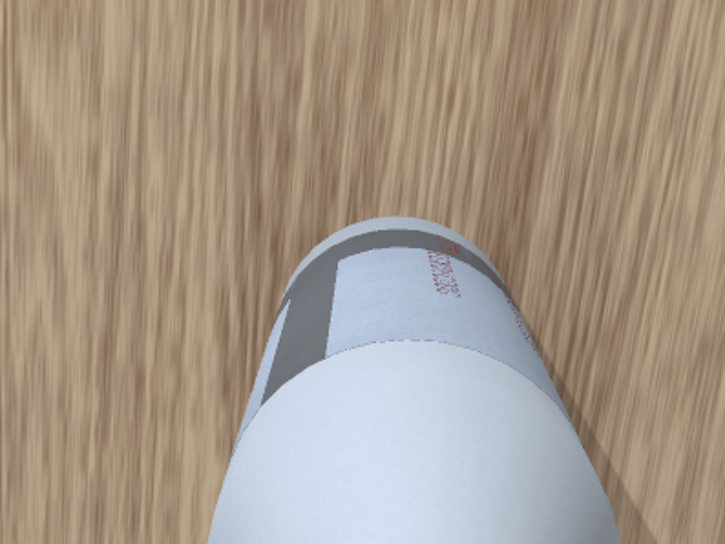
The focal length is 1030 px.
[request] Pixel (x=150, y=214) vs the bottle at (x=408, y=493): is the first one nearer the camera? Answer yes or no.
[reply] no
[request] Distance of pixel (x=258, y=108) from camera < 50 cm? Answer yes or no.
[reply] yes
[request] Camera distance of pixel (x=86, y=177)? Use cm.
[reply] 24.6 cm
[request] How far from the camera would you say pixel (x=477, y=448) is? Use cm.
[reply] 13.1 cm
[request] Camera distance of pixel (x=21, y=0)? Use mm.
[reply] 236 mm
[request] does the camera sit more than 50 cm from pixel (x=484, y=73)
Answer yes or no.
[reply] no
